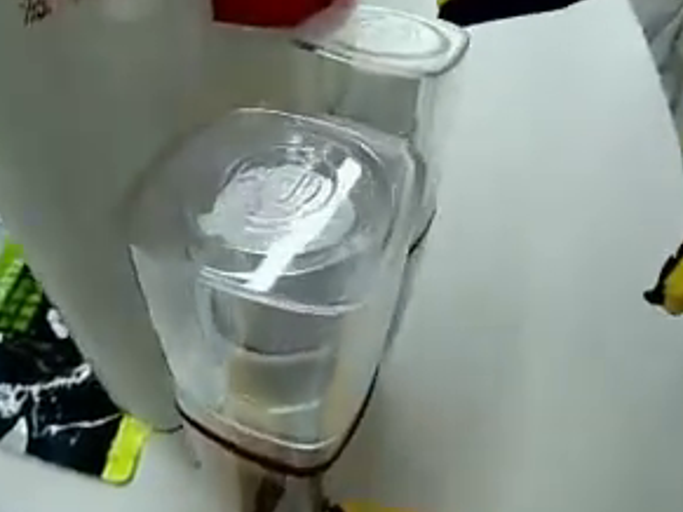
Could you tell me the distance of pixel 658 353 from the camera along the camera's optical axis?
0.192 m

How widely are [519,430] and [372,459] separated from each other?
0.056m

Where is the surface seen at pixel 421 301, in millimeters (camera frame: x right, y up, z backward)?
(32, -18, -199)

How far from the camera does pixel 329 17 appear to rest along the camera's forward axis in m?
0.089

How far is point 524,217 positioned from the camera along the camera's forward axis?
0.796 feet

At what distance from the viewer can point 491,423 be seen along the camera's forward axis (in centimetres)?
16.5

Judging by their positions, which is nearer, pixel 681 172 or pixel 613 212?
pixel 613 212

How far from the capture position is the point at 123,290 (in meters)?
0.080

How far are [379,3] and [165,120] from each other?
0.445m

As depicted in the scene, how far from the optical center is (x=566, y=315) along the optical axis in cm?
20.2

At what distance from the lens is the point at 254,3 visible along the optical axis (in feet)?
0.273

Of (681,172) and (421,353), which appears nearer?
(421,353)

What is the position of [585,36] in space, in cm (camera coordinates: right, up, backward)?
(28.6, 25.1, -48.3)

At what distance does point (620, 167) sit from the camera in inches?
11.47

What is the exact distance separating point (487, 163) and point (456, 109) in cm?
5.7

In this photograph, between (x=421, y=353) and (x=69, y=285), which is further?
(x=421, y=353)

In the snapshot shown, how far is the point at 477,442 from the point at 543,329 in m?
0.061

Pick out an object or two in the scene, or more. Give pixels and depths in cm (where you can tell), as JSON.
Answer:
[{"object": "white round table", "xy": [550, 329], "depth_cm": 19.6}, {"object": "small clear-capped bottle", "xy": [383, 76]}, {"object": "tall white tube", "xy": [57, 1], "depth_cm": 4.6}]
